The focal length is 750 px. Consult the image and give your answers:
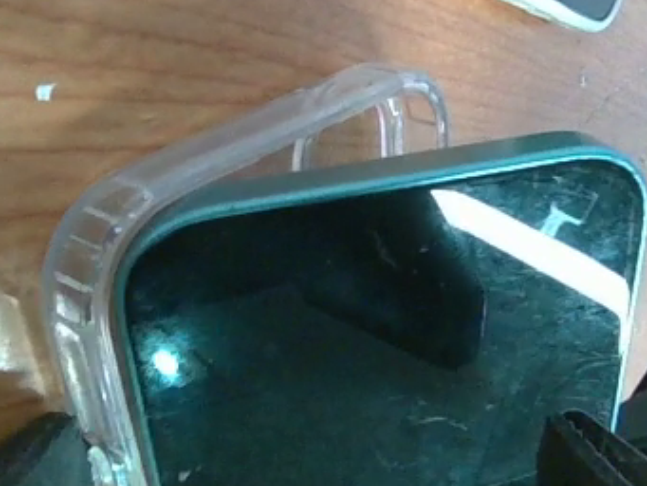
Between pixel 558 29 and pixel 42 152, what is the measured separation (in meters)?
0.15

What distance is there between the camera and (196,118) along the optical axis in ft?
0.33

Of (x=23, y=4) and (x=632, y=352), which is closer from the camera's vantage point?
(x=23, y=4)

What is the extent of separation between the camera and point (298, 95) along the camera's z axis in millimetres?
116

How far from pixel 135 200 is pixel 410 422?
4.8 centimetres

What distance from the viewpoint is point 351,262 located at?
0.09 metres

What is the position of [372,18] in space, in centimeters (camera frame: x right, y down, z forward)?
(0.9, -3.9, 12.7)

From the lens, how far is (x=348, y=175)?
0.09 meters

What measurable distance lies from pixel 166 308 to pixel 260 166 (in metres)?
0.03

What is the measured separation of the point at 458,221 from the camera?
92 millimetres

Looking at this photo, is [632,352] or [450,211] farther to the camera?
[632,352]

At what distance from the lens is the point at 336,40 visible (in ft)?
0.40

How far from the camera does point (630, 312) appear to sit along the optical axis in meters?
0.11

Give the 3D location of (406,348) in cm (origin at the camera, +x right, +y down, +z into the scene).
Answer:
(1.1, 1.3, 9.8)

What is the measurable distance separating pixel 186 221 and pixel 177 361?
0.02 m

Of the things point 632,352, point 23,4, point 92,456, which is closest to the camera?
point 23,4

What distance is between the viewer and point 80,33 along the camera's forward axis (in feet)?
0.27

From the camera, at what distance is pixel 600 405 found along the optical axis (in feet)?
0.39

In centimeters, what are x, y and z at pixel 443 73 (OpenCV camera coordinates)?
(2.5, -3.5, 15.2)

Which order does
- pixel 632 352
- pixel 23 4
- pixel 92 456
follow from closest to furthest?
1. pixel 23 4
2. pixel 92 456
3. pixel 632 352

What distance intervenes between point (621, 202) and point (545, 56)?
10.2cm
